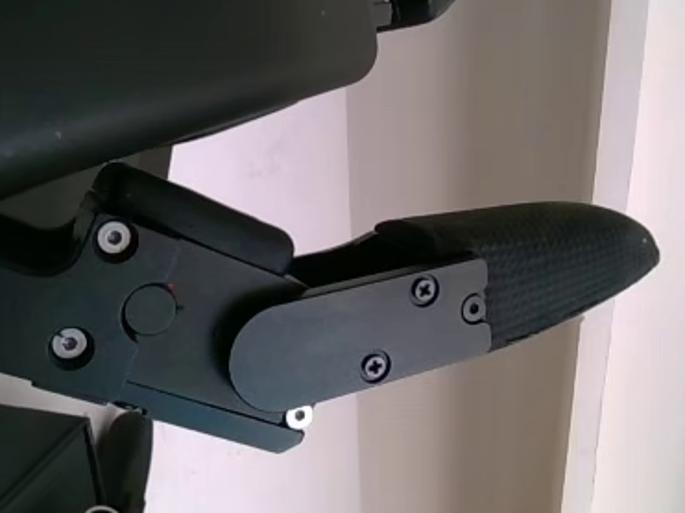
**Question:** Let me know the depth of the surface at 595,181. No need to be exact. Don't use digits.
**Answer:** Twenty-five centimetres.

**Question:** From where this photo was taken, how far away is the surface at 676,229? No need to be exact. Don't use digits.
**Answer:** Twenty-six centimetres.

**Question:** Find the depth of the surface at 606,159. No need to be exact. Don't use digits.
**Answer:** Twenty-five centimetres.

